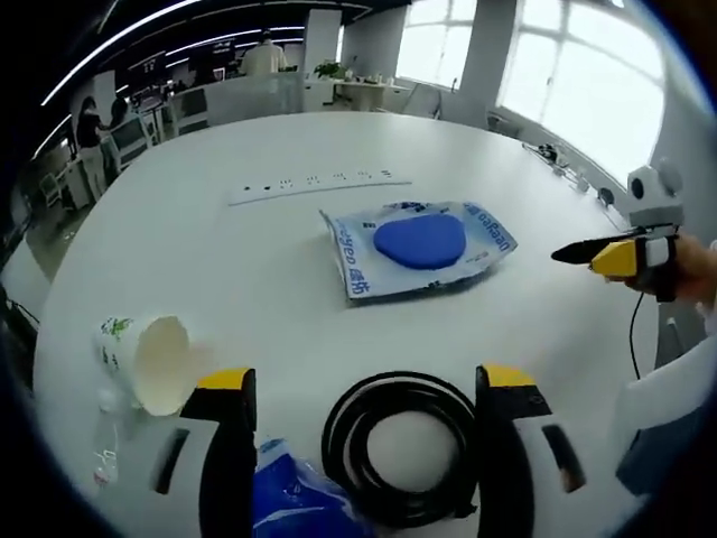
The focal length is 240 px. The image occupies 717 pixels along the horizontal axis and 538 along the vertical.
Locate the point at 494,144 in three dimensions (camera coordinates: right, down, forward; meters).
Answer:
(0.530, -0.506, 0.781)

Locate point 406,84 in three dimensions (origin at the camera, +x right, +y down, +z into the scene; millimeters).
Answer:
(648, -2988, 3015)

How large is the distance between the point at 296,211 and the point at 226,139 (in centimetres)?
44.6

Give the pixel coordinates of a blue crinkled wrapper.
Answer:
[288, 499]

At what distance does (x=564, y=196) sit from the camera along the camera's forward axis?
21.24 inches

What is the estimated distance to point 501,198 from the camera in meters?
0.398

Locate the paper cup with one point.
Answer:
(150, 361)

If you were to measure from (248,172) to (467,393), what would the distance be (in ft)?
1.432

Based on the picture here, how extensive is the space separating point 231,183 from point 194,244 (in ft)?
0.487

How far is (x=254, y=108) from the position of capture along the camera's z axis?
2.450 ft

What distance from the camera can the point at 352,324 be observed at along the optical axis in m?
0.189

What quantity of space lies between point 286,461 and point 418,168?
468mm

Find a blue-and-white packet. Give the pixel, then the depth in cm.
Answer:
(361, 267), 21.8 cm

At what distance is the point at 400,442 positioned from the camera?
12.8 centimetres

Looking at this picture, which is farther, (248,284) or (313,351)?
(248,284)

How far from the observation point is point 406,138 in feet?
1.851

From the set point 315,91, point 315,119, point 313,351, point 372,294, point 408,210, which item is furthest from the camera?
point 315,91

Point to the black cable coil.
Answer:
[401,445]

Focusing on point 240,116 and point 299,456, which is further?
point 240,116

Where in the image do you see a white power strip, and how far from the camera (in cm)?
[318, 186], 33.0 cm

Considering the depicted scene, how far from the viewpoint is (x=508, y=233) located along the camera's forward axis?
252 mm

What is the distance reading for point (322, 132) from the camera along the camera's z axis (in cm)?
52.9
